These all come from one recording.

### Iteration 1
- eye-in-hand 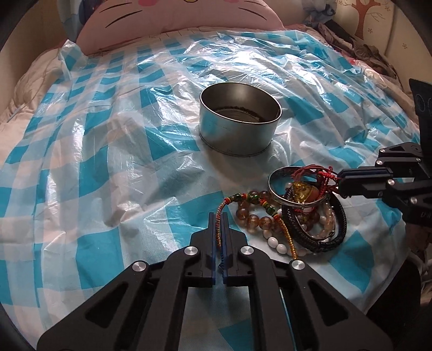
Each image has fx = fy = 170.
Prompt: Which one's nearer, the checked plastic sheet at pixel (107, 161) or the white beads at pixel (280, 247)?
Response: The white beads.

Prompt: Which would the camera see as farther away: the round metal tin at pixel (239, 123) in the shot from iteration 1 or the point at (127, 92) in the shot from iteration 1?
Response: The point at (127, 92) in the shot from iteration 1.


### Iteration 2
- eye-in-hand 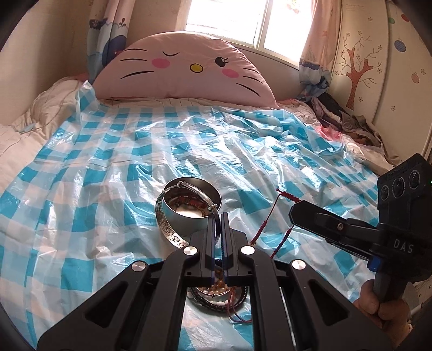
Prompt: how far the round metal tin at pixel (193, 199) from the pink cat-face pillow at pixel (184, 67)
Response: Around 77.4 cm.

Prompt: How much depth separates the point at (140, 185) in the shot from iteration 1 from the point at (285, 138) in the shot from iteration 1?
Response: Around 5.7 cm.


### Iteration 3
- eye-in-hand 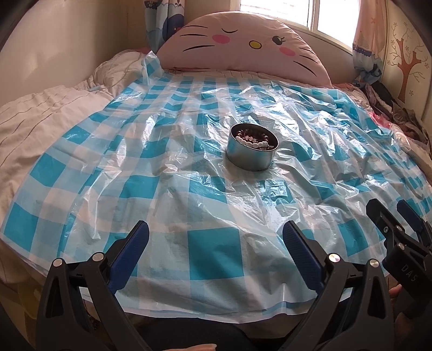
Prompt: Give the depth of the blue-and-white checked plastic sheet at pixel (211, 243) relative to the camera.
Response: Around 16.6 cm.

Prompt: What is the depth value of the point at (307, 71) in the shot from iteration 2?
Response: Around 103.2 cm.

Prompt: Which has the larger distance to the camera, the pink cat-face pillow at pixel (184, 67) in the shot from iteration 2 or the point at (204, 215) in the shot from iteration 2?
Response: The pink cat-face pillow at pixel (184, 67) in the shot from iteration 2.

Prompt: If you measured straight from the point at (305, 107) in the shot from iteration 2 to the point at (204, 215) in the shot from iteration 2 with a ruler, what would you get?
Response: Around 128.9 cm.

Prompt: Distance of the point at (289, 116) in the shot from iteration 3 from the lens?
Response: Around 44.9 cm.

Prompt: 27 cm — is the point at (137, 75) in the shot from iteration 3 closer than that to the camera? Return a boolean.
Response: False

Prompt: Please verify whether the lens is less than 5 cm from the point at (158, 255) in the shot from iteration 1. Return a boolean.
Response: False

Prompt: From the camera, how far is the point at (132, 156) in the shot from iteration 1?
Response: Around 17.0 cm.

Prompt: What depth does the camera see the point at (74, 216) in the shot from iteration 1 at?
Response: Around 13.5 cm.

